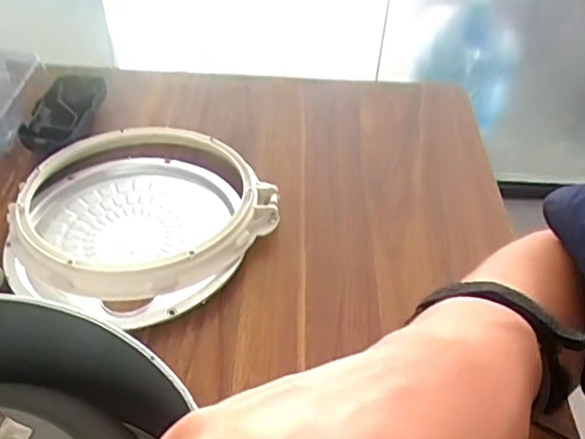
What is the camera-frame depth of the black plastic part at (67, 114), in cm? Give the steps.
Edge pixels: (94, 76), (40, 154)
Real span across the line of sight: about 9.2 cm
Apparent span = sqrt((94 - 40)^2 + (154 - 76)^2) = 95 px
Focal length: about 590 px
Depth = focal length * real span / apparent span = 590 * 9.2 / 95 = 57.1 cm
